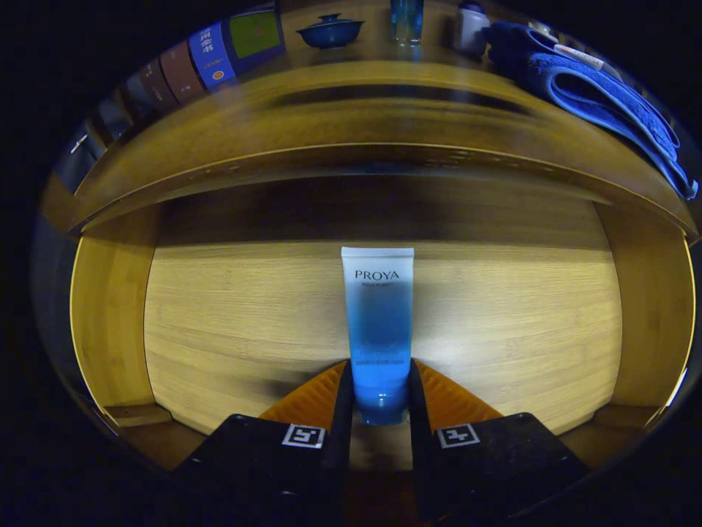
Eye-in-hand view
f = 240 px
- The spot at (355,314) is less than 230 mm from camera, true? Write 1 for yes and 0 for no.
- 1
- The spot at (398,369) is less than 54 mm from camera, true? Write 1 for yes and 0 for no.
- 0
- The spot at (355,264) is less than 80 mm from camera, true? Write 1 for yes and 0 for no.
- 0
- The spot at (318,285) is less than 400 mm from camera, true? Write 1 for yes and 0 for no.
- 1
